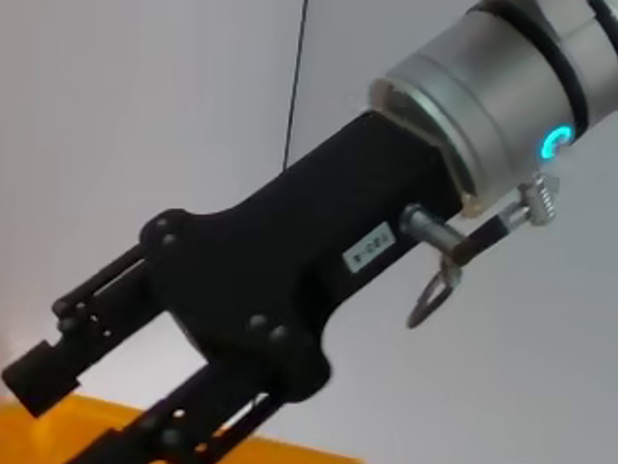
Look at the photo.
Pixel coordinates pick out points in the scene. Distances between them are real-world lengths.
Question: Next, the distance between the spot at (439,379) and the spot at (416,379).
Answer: 18 mm

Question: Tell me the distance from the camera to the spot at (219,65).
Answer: 800 mm

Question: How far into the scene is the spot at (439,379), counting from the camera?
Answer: 880 mm

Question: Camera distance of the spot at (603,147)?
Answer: 839 mm

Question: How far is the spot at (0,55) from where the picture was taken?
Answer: 593 mm

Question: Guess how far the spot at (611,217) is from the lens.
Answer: 836 mm

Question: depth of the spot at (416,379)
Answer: 886 mm

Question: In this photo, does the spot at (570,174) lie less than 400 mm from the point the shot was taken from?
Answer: no

